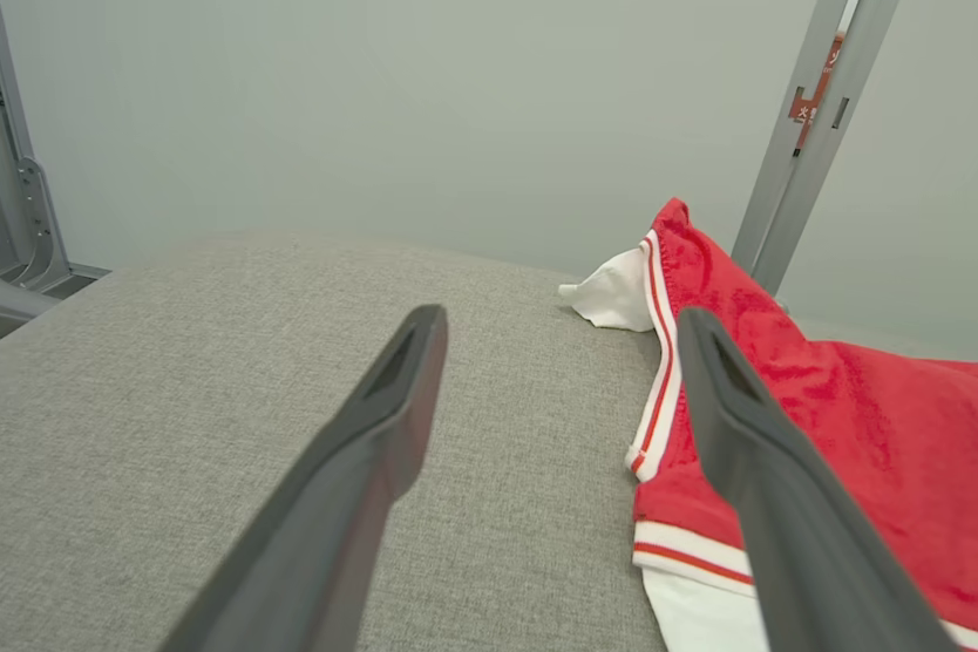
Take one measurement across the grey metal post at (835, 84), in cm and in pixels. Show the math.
Real size ≈ 7.8 cm
Edge pixels: (795, 69), (860, 94)
Apparent size = √((860 − 795)² + (94 − 69)²) = 70 px
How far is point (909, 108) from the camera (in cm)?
62.5
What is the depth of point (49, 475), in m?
0.227
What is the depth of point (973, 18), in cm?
57.6
